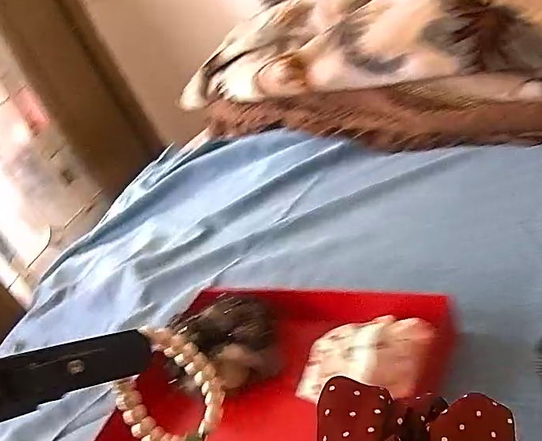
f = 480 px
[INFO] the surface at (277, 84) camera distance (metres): 0.648
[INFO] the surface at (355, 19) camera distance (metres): 0.566
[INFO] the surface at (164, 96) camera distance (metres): 1.330
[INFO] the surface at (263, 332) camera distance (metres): 0.358
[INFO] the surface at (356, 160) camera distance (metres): 0.601
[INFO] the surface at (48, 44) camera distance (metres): 1.138
